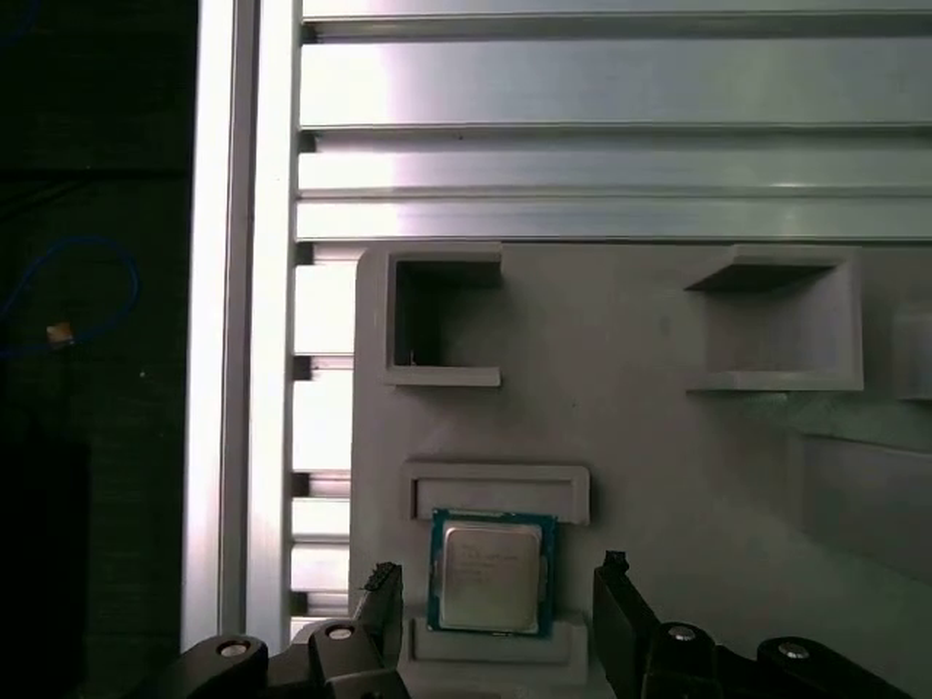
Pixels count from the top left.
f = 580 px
### Does the grey moulded holder block at (781, 305) fit in 6 centimetres of space side to side?
Yes.

